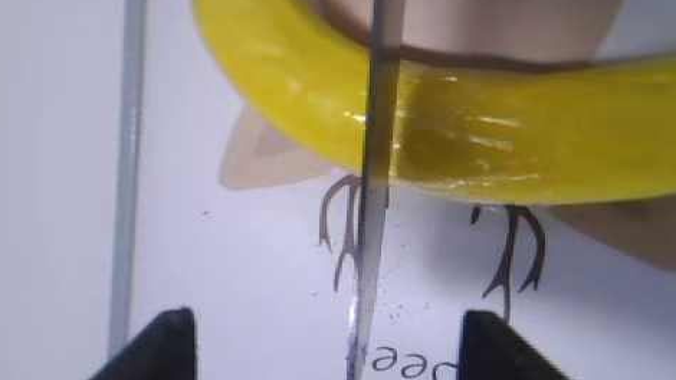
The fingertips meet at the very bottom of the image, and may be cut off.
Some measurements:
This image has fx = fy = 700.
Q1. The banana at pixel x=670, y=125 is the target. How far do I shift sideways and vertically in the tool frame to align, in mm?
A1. 80 mm right, then 26 mm up

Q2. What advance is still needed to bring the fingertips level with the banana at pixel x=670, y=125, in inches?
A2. 2.3 in

